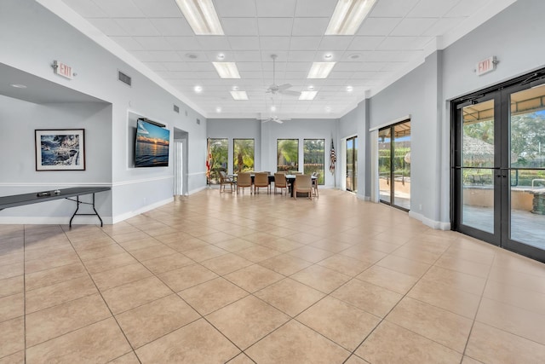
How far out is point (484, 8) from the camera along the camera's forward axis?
153 inches

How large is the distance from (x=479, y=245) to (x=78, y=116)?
7.68 meters

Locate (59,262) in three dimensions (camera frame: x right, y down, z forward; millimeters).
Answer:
(-2702, 1025, 3162)

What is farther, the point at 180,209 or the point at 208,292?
the point at 180,209

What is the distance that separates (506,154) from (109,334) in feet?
17.1

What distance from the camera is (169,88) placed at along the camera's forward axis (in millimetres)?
7883

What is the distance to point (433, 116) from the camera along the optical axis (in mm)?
5035

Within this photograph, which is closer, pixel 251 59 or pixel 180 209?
pixel 251 59

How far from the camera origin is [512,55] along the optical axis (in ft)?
11.4

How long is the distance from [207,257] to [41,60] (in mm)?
3725

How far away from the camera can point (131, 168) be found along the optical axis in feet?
19.4

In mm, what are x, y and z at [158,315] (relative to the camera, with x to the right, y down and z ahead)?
(-924, 1087, 2029)

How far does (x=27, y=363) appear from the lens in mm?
1526

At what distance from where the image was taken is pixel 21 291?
2426 mm

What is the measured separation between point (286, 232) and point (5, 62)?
4639 millimetres

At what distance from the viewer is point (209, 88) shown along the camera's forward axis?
26.7 ft

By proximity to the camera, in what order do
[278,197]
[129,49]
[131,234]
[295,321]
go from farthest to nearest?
[278,197] → [129,49] → [131,234] → [295,321]

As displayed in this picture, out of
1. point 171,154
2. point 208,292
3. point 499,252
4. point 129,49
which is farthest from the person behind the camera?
point 171,154

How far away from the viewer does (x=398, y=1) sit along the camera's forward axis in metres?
3.84

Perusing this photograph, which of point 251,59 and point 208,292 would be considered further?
point 251,59

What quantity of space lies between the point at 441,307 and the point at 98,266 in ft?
12.1

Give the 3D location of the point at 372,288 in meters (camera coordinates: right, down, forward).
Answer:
(1.00, 1.06, 2.50)

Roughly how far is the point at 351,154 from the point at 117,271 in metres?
10.3
